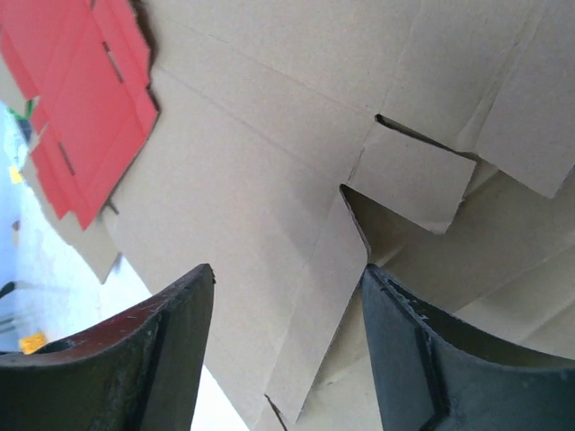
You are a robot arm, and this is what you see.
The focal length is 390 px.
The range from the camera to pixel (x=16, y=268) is 29 inches.
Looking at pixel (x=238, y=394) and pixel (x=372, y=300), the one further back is pixel (x=238, y=394).
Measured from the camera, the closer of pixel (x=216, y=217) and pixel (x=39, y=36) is pixel (x=216, y=217).
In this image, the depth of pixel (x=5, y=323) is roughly 35 inches.
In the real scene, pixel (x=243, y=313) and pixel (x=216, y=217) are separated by 2 inches, point to point.
